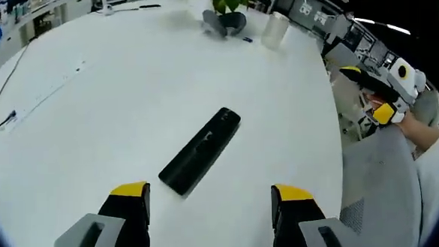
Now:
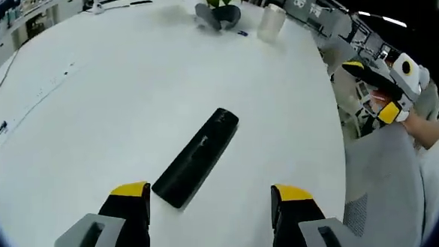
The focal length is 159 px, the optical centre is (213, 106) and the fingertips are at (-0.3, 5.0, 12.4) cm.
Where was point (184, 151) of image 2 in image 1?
[188, 145]
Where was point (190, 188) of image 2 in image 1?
[193, 177]
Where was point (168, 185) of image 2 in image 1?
[173, 175]
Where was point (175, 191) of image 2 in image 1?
[179, 180]
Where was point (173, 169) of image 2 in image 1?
[178, 161]
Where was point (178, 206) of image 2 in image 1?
[182, 193]
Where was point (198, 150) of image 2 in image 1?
[202, 144]
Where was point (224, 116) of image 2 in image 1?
[227, 115]
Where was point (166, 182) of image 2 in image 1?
[171, 171]
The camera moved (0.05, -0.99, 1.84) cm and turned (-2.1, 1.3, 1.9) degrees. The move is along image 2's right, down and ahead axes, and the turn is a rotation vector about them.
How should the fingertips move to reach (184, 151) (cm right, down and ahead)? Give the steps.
Same point in image 1: (188, 145)
Lens distortion: too large to triangulate
Estimated depth ≈ 18.1 cm
Right of the camera ≈ -3.5 cm
Down from the camera ≈ 5.3 cm
Offset = (right, down, depth) - fingertips = (-3.5, 5.3, 18.1) - (-0.3, 5.0, 12.4) = (-3.2, 0.3, 5.7) cm
Between the fingers? no
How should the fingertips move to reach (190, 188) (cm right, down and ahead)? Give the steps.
Same point in image 1: (193, 177)
Lens distortion: too large to triangulate
Estimated depth ≈ 15.4 cm
Right of the camera ≈ -2.5 cm
Down from the camera ≈ 8.7 cm
Offset = (right, down, depth) - fingertips = (-2.5, 8.7, 15.4) - (-0.3, 5.0, 12.4) = (-2.2, 3.7, 3.0) cm
Between the fingers? no
